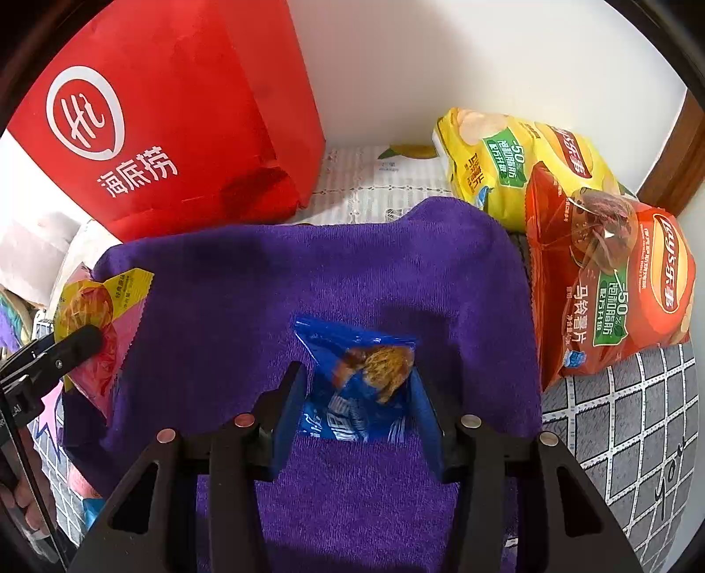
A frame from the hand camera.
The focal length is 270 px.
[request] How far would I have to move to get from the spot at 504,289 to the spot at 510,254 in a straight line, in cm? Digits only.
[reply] 1.9
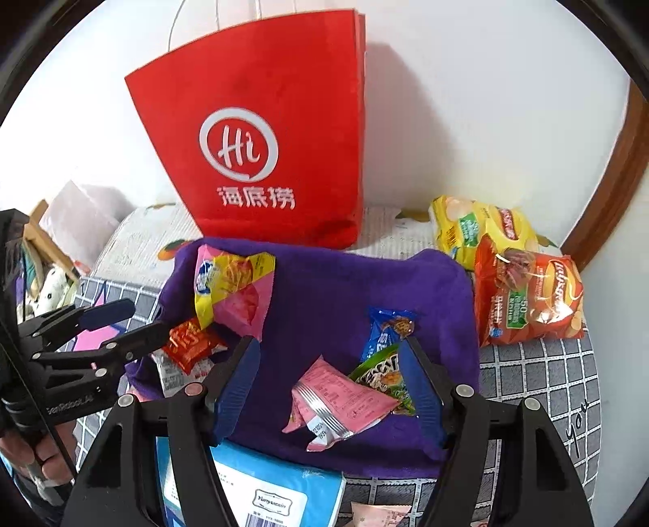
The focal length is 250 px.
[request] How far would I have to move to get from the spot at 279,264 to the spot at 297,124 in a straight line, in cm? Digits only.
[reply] 16.0
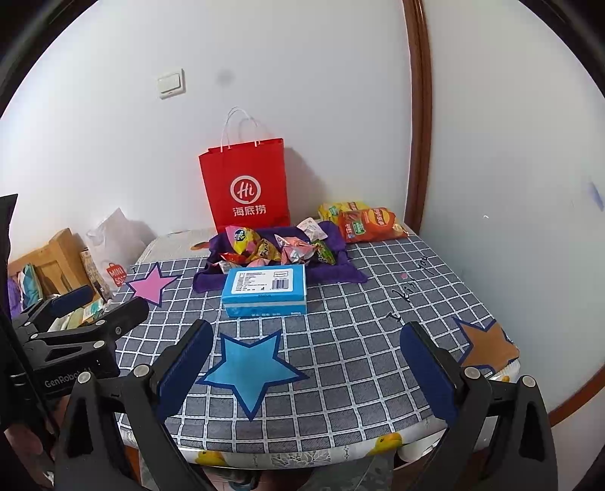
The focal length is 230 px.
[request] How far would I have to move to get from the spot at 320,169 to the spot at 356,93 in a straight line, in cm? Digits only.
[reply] 29.0
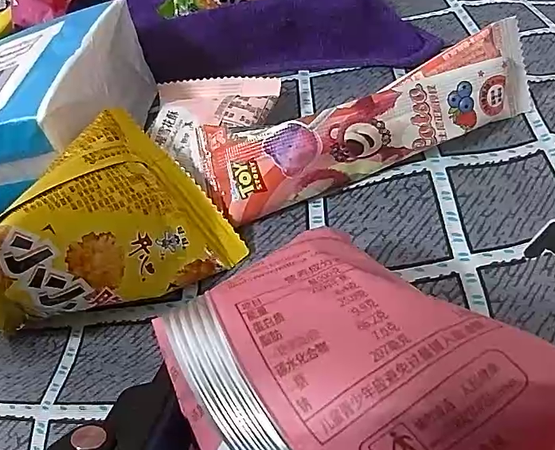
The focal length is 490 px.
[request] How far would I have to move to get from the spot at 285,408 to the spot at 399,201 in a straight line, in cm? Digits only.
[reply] 9.8
